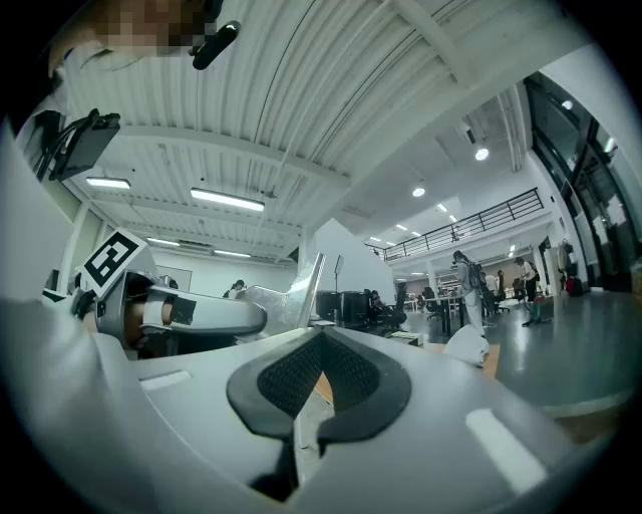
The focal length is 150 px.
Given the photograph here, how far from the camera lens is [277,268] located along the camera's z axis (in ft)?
18.084

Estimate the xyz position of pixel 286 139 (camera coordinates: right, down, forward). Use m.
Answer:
(-0.425, -1.338, 1.490)

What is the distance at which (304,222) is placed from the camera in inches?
135.56

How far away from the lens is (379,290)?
4845mm

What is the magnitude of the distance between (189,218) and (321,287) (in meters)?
3.748

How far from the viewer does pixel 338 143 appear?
1566 millimetres

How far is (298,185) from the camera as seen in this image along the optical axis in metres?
2.277

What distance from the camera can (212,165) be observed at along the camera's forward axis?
1.701 metres

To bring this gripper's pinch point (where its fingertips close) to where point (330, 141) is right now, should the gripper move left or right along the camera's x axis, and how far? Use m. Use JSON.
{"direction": "right", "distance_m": 0.097}

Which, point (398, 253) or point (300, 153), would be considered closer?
point (300, 153)

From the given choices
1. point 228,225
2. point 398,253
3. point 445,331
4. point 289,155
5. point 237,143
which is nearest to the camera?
point 237,143

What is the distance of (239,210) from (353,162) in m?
2.445

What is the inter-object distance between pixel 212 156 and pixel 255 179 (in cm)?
71.3

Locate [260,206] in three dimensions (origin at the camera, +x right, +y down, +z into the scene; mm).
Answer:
(-1000, -763, 2261)

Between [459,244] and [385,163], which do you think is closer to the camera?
[385,163]

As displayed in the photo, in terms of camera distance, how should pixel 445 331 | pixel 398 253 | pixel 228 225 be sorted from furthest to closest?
1. pixel 398 253
2. pixel 228 225
3. pixel 445 331

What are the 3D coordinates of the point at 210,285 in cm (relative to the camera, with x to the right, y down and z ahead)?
(-376.3, 105.6, 432.2)

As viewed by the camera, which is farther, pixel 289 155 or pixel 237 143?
pixel 289 155

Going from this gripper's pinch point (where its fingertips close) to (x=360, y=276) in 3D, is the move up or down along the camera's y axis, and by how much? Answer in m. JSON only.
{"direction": "down", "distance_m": 0.623}

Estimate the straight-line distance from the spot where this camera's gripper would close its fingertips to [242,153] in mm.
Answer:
2014

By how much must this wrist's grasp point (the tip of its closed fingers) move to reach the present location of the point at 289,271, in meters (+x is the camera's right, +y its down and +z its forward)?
(-1.270, 0.616, 5.559)

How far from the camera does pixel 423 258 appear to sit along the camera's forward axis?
5.905m

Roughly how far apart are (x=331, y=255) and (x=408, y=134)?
2.957 metres

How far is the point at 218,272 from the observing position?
4.539 m

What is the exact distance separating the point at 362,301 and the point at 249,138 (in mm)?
3977

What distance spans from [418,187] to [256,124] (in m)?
6.060

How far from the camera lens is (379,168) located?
1.618m
